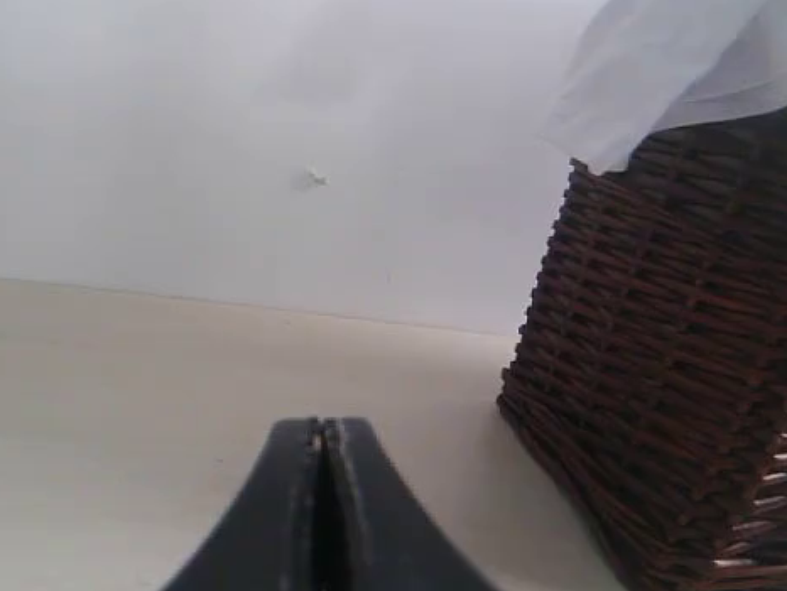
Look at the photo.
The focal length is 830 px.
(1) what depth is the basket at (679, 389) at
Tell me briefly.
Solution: Roughly 46.3 cm.
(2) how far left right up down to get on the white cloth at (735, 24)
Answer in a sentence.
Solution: 18.4 cm to the right and 3.8 cm up should do it.
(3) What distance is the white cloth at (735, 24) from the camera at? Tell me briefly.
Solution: Depth: 37.0 cm.
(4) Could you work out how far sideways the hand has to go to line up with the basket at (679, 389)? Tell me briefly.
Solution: Something like 20.0 cm to the right.
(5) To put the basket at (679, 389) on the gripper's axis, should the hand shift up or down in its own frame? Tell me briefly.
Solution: It's down in the gripper's frame.
